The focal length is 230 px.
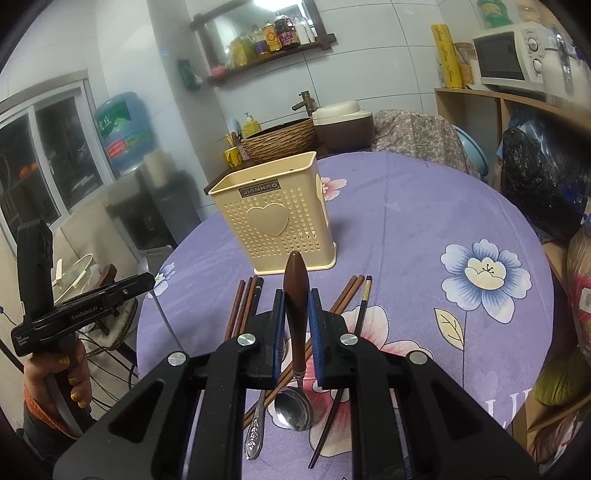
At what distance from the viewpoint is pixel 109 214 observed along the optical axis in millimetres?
911

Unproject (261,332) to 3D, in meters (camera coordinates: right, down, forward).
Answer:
(-0.015, 0.039, 0.088)

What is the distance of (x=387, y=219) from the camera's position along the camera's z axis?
0.377m

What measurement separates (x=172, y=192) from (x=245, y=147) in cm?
39.6

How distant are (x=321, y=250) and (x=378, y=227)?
12.3 centimetres

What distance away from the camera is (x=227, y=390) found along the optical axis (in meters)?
0.054

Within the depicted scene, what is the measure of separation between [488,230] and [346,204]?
28.6cm

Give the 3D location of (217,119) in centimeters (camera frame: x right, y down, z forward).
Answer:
(-47.5, -71.4, 116.9)

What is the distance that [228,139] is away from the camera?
4.158 feet

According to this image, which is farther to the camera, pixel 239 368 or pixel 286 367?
pixel 286 367

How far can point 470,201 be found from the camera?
336 millimetres

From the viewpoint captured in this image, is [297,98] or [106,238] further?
[297,98]

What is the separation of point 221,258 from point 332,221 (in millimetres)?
228

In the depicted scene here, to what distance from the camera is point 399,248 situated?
12.28 inches

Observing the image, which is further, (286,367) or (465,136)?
(465,136)

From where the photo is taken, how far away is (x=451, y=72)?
673mm

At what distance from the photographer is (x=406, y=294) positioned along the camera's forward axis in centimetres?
24.6

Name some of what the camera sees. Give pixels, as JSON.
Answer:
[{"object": "steel spoon", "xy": [296, 369]}]
